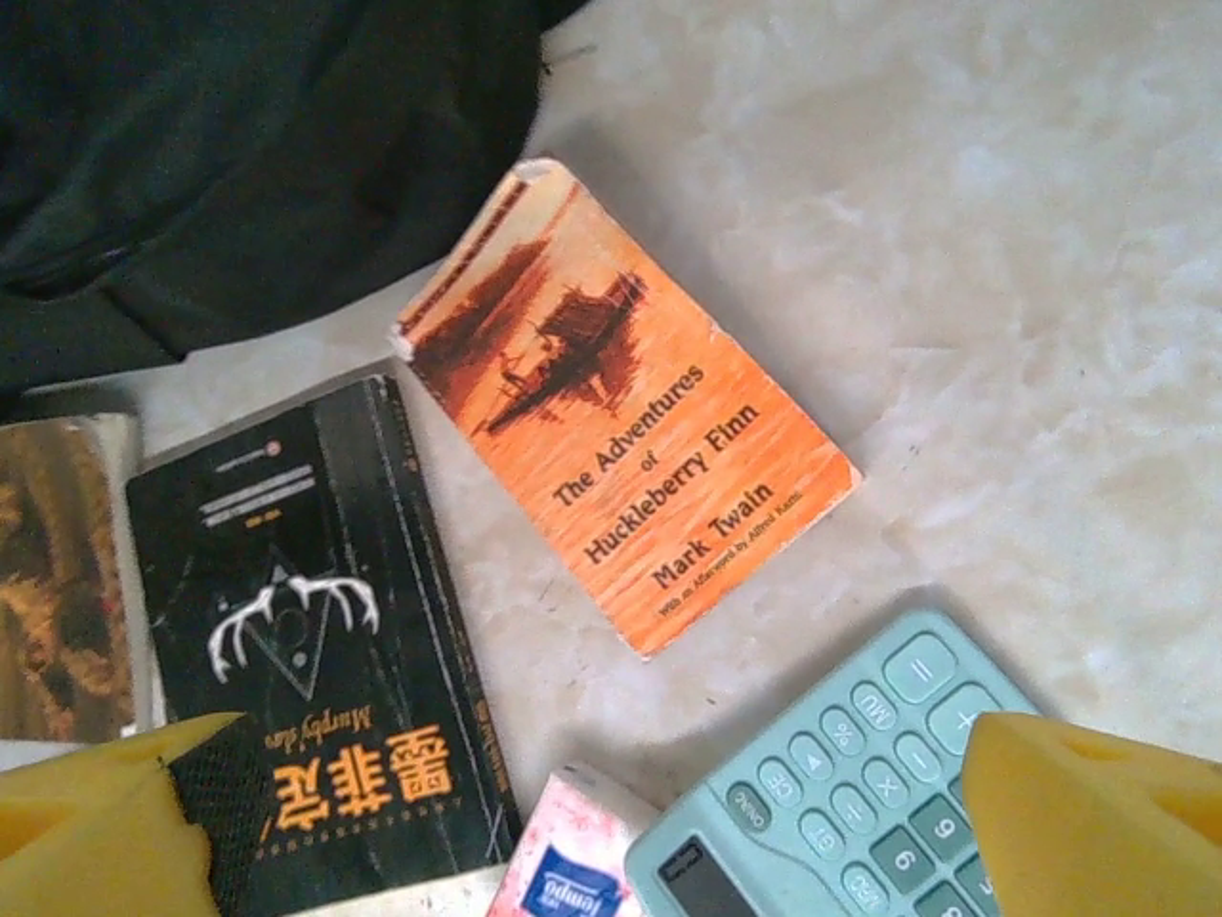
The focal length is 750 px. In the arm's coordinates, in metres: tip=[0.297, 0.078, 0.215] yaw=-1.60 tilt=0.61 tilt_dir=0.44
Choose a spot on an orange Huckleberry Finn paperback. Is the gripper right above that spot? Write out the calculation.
Orange Huckleberry Finn paperback: pixel (621, 409)
Spot straight below the gripper: (771, 604)
Offset right in the image ≈ -0.052 m
Offset up in the image ≈ 0.074 m
Image right, in the arm's axes = (cos(yaw), sin(yaw)) = (cos(-1.60), sin(-1.60)) = (-0.029, -1.000)
Image up, in the arm's axes = (-sin(yaw), cos(yaw)) = (1.000, -0.029)
Move = offset right × image right + offset up × image up = -0.052 × (-0.029, -1.000) + 0.074 × (1.000, -0.029) = (0.076, 0.050) m
Target = tip + move = (0.297, 0.078) + (0.076, 0.050) = (0.373, 0.128) m
Distance to move = √(0.076² + 0.050²) = 0.091 m
Lined up (within 0.02 m)? 0.091 ≥ 0.02, so no
